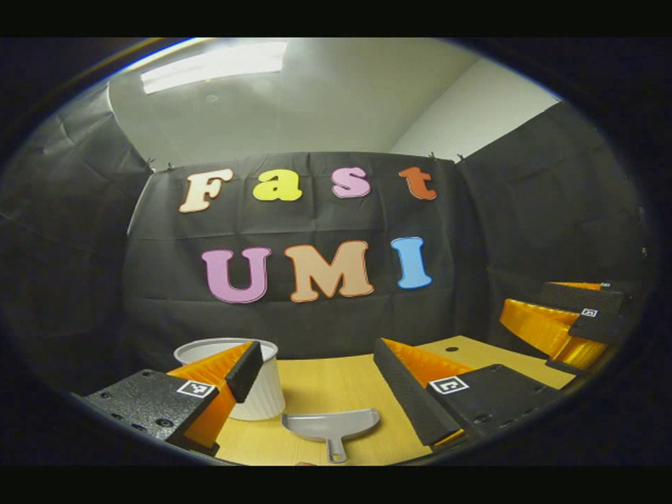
The camera is separated from point (397, 358) by 10 cm.
The segment joining point (233, 363) and point (396, 369) has a length of 8 cm.
The camera is separated from point (217, 398) by 6 cm.
